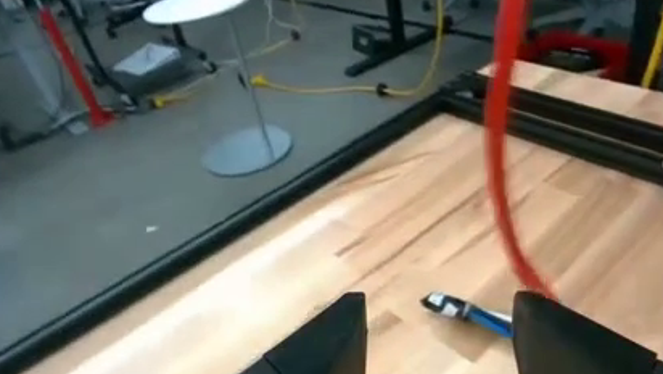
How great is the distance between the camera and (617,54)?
220.7cm

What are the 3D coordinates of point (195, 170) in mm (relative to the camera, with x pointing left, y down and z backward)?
(612, -71, -2464)

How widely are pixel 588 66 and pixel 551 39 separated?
334mm

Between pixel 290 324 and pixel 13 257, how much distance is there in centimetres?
211.9

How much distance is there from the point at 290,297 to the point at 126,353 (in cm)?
14.1

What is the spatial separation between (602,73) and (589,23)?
65.9cm

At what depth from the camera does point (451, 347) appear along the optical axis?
376mm

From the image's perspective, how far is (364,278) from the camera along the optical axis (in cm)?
45.7

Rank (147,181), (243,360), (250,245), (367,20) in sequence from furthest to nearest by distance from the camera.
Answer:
(367,20), (147,181), (250,245), (243,360)

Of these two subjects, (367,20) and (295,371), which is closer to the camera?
(295,371)

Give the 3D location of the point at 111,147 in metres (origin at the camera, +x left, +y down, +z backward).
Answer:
(1.126, -0.196, -2.839)

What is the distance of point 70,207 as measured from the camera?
2406mm

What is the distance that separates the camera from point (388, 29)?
10.982ft

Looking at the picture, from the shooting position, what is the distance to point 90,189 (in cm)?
251.3

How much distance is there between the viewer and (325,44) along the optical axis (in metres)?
3.538

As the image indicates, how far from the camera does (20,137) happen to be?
3130mm

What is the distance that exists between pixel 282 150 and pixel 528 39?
1.483m

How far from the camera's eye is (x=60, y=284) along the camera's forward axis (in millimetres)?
1951

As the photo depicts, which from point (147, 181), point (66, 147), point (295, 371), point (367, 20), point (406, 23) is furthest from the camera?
point (367, 20)

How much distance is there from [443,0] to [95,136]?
2.347 meters

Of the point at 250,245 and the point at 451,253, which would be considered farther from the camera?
the point at 250,245

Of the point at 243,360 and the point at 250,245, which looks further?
the point at 250,245

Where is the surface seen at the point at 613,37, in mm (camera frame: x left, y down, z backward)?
(-1429, -755, -2569)
